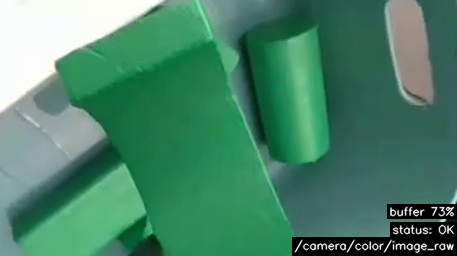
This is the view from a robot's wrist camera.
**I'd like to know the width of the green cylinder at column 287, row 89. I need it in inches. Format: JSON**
{"answer_in": 1.3}

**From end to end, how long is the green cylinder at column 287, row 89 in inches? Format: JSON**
{"answer_in": 2.6}

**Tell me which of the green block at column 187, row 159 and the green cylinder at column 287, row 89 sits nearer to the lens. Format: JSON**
{"answer": "green block"}

